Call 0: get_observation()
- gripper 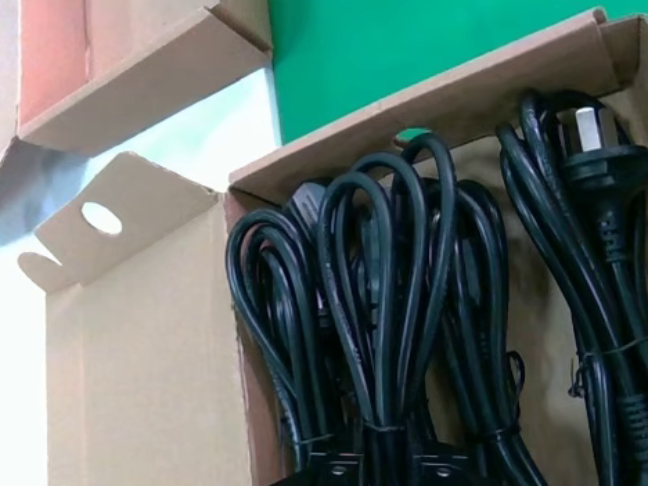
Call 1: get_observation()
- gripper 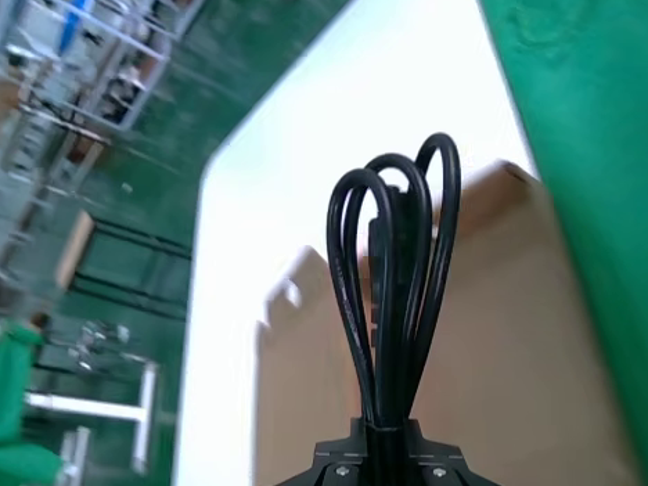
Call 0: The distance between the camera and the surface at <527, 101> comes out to 7.8 inches.
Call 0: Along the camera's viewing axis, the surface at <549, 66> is 7.7 inches out.
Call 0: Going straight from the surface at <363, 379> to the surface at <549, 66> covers 5.2 inches.
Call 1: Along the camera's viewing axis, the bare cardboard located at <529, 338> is 14.4 inches out.
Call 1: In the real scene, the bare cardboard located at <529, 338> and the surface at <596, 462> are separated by 3.5 inches, point to point.
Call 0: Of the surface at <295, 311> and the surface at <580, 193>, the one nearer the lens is the surface at <580, 193>.
